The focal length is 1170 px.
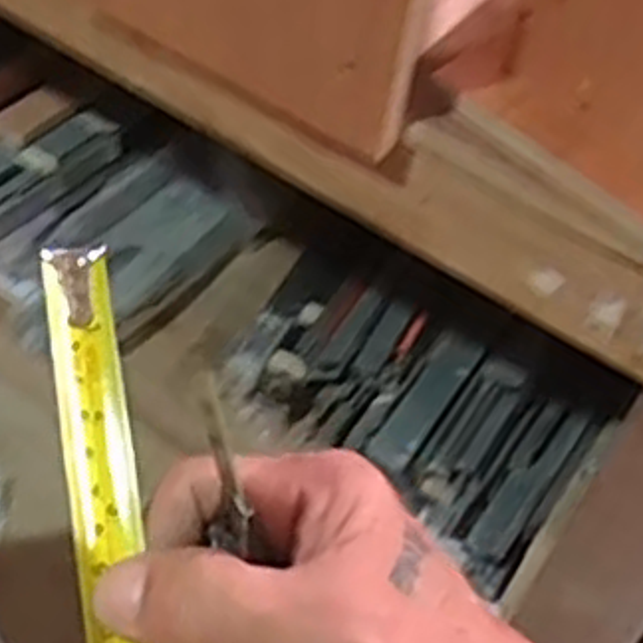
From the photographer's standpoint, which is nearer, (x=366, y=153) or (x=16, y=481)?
(x=366, y=153)

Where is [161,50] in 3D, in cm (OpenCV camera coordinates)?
(-13.4, -22.7, 95.8)

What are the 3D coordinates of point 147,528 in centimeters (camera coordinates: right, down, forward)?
(-4.4, 5.3, 30.0)

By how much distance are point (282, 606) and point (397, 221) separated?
683mm

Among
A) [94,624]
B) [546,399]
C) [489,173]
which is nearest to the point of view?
[94,624]

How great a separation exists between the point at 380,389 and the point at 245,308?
21.1 cm

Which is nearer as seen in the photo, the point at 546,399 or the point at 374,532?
the point at 374,532

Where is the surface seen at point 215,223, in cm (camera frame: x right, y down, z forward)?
(-13.0, -12.1, 142.2)

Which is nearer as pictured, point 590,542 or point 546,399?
point 590,542

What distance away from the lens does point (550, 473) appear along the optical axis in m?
1.267

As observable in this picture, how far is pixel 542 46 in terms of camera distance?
0.821 metres

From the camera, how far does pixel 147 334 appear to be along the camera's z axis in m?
1.429

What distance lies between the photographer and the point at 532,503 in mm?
1256

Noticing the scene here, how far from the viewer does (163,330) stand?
1.439 metres

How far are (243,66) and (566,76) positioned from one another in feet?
0.824

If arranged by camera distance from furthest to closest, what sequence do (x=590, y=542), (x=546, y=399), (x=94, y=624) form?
(x=546, y=399), (x=590, y=542), (x=94, y=624)

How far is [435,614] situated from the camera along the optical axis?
287 mm

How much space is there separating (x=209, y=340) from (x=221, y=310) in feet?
0.132

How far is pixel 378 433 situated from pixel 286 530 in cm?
97.6

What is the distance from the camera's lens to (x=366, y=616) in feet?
0.890

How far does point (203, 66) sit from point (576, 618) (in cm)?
64.0

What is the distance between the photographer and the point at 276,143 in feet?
3.124

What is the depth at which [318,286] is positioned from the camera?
1.487 m
